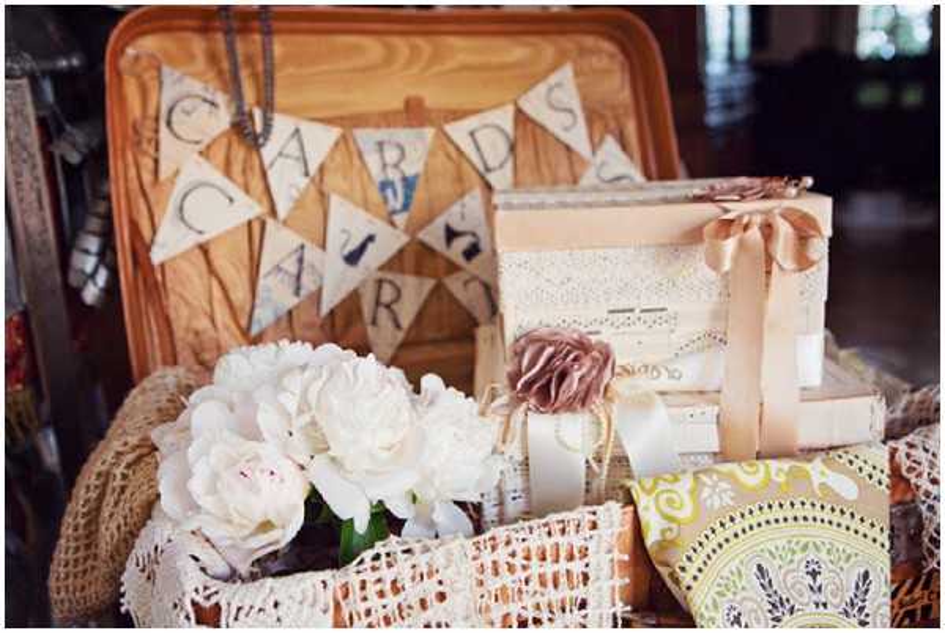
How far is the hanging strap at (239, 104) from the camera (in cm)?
119.2
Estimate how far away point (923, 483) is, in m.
0.83
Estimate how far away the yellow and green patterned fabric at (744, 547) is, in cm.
76.9
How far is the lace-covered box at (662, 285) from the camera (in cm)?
85.7
